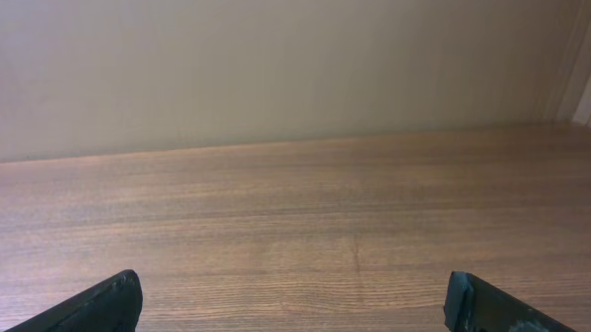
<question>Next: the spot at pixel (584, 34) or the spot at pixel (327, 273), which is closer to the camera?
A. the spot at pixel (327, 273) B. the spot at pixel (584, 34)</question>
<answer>A</answer>
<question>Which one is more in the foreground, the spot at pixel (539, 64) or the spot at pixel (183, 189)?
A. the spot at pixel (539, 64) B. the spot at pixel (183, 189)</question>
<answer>B</answer>
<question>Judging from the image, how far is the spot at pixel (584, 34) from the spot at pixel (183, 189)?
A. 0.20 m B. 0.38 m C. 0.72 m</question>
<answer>C</answer>
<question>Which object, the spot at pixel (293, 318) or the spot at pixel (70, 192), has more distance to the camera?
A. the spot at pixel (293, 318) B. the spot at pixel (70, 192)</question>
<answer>B</answer>
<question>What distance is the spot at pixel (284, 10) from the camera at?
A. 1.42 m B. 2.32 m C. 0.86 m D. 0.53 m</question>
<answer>D</answer>
